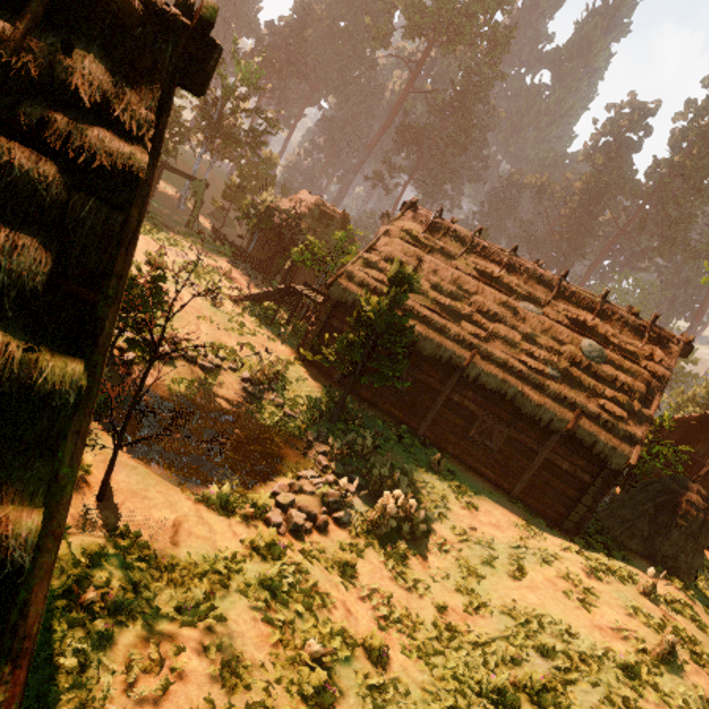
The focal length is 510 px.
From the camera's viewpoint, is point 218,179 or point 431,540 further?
point 218,179

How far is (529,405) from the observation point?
18139 millimetres

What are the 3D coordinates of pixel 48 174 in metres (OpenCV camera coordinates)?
(-2.37, -1.39, 3.77)

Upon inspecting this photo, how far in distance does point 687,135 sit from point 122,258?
266 ft

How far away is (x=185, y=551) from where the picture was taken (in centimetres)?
959

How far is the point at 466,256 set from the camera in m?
21.7

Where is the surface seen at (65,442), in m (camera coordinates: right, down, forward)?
(-2.07, 0.63, 3.46)

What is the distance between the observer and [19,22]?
158 inches

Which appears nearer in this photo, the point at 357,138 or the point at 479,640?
the point at 479,640

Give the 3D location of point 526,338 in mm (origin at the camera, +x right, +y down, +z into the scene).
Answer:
(6463, -578, 19705)

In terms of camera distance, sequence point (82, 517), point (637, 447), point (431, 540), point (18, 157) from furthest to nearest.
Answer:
point (637, 447) > point (431, 540) > point (82, 517) > point (18, 157)

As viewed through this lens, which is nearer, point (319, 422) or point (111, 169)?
point (111, 169)

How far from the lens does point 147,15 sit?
5.02m

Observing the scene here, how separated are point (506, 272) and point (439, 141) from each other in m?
54.7

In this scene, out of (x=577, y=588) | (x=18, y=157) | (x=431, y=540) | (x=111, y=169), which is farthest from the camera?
(x=431, y=540)

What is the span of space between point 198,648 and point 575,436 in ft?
48.4

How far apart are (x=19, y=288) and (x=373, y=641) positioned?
8.83m

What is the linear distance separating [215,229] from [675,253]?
2436 inches

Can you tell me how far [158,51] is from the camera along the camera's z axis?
5013mm

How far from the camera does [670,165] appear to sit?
213ft

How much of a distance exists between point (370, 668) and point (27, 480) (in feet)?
26.1

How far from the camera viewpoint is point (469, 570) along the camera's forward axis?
1340 centimetres

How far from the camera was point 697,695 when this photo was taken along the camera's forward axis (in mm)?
10454
